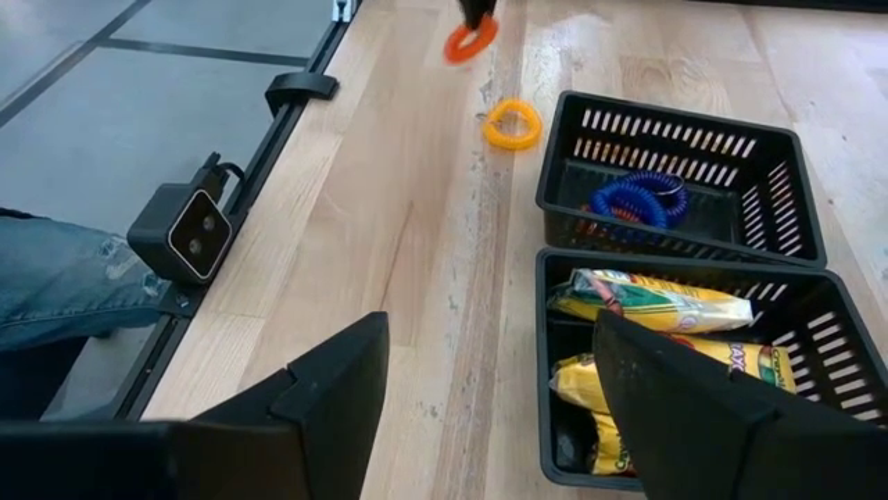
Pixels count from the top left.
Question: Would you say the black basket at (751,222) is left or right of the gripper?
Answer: right

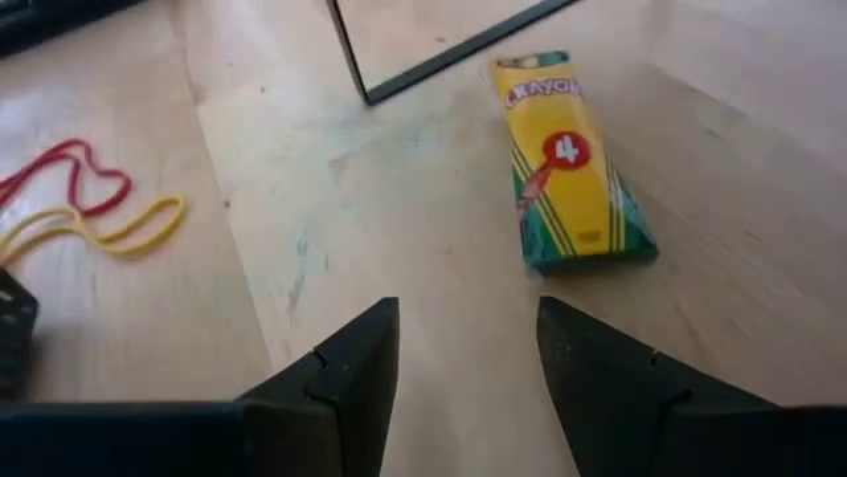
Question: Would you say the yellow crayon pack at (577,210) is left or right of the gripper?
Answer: right

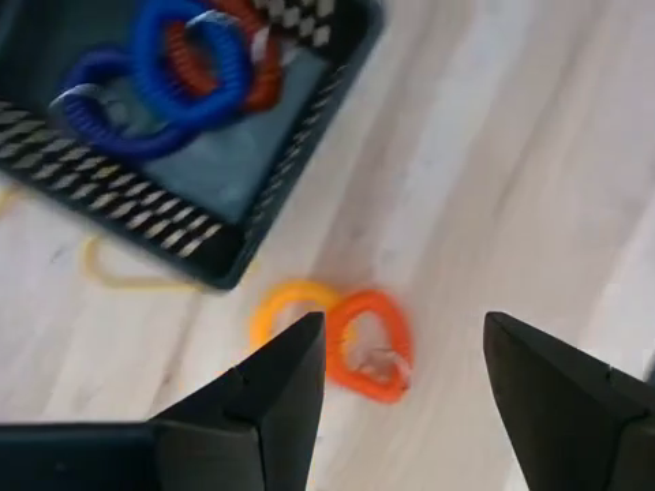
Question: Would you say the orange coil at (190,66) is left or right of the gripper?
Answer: left

